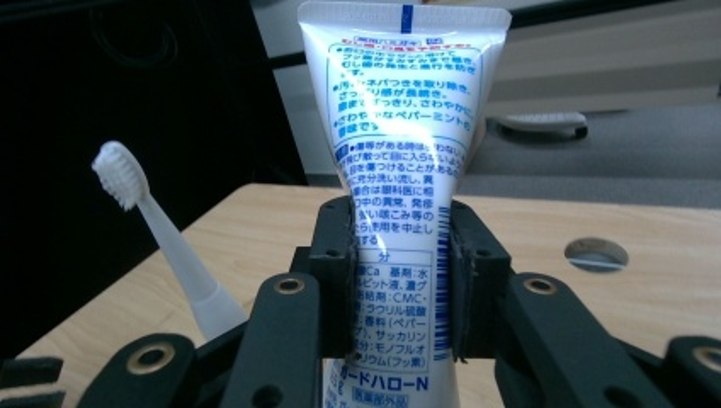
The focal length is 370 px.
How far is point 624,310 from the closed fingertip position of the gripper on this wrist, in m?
0.271

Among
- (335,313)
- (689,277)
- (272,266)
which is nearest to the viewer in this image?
(335,313)

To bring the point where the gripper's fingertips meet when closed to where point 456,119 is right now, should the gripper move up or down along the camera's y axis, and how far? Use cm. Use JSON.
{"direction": "up", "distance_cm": 2.7}

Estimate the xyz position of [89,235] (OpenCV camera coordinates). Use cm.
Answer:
(-84.3, 9.9, 114.3)

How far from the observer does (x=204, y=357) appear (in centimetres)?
6.3

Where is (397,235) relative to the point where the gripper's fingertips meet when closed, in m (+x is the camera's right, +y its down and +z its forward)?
(0.000, 0.001, -0.028)

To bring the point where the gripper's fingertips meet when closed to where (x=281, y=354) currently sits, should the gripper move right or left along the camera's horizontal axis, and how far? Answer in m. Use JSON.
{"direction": "left", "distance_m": 0.020}

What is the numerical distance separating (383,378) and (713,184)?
1.668 m

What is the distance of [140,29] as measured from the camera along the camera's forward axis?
1.218 meters

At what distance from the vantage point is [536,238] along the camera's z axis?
0.374 meters

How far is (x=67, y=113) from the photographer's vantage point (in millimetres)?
1070

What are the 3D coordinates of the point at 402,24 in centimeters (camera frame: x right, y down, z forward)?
(1.1, -4.6, 9.5)

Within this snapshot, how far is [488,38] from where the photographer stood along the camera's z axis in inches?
3.67

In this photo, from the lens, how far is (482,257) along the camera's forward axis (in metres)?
0.073

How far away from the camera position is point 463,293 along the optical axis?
76 millimetres

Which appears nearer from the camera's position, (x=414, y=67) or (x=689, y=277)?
(x=414, y=67)

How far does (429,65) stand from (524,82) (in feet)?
4.335

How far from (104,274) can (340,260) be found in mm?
1404

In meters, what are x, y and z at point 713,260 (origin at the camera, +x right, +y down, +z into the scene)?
(0.291, 0.047, 0.303)

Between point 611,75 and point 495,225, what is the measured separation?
1.032m

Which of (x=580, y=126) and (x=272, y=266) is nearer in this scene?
(x=272, y=266)

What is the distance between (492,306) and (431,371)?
0.020 meters

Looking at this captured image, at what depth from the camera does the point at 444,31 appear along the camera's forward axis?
0.308 feet

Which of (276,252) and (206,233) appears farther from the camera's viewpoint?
(206,233)

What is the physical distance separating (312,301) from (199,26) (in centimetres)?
145.3

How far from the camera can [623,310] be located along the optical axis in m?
0.284

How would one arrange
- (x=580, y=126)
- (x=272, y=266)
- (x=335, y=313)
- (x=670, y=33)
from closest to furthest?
1. (x=335, y=313)
2. (x=272, y=266)
3. (x=670, y=33)
4. (x=580, y=126)
